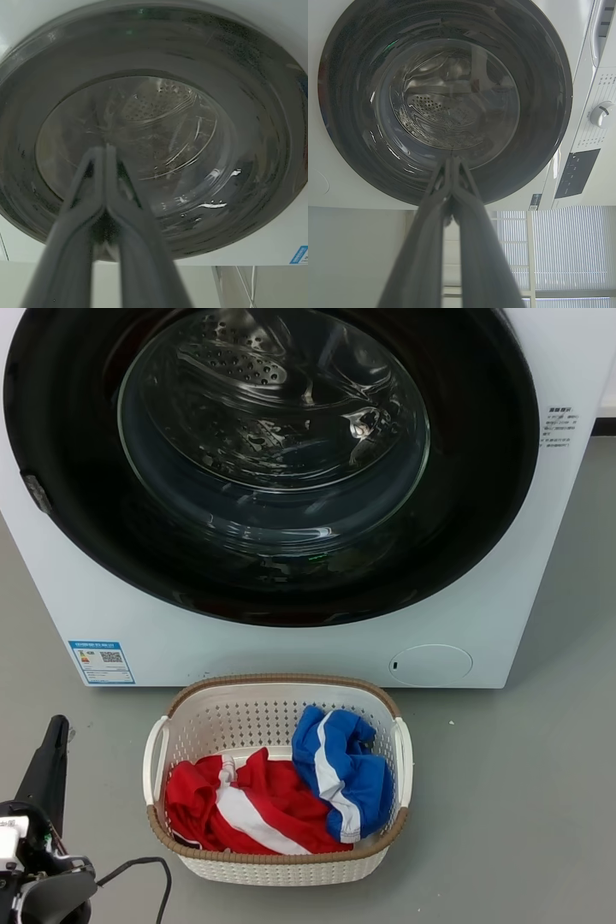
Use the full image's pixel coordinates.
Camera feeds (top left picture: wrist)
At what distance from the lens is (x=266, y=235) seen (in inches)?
27.21

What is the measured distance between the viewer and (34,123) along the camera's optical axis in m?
0.449

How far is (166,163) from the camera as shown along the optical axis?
0.597 metres

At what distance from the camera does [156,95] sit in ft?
1.621

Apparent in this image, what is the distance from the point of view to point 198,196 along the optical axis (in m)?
0.628

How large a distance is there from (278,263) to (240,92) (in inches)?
18.46

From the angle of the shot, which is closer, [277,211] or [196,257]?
[277,211]

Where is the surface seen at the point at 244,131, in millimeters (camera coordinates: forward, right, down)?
(485, 119, -30)

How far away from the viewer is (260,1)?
39.2cm

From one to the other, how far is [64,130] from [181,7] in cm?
24.3

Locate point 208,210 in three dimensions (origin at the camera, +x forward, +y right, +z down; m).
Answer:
(0.615, 0.089, 0.096)

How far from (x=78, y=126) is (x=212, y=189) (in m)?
0.251

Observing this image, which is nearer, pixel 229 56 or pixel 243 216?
pixel 229 56

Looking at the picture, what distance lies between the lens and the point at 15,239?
642 millimetres

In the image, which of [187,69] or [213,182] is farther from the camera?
[213,182]

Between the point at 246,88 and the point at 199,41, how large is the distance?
93 mm

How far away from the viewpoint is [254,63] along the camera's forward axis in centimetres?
39.7
